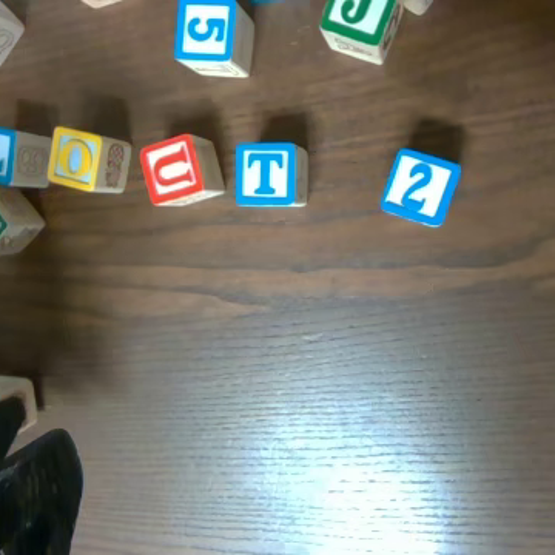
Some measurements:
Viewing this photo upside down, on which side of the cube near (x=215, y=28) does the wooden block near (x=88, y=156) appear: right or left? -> Right
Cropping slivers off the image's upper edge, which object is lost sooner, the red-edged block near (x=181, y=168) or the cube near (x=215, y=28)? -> The cube
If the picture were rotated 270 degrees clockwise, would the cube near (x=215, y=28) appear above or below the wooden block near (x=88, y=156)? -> Above
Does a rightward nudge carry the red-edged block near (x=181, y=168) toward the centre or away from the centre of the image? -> Toward the centre
